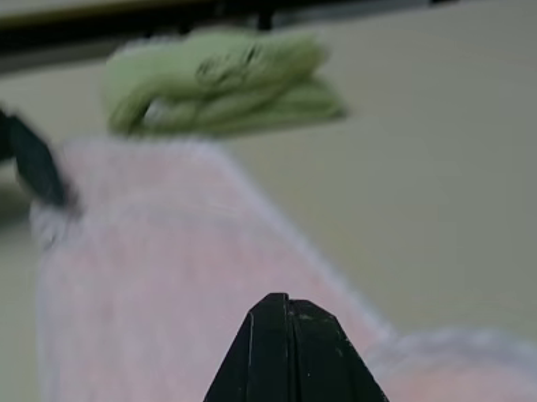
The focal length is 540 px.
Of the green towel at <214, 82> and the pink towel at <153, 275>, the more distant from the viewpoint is the green towel.
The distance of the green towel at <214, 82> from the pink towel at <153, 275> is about 19.9 cm.
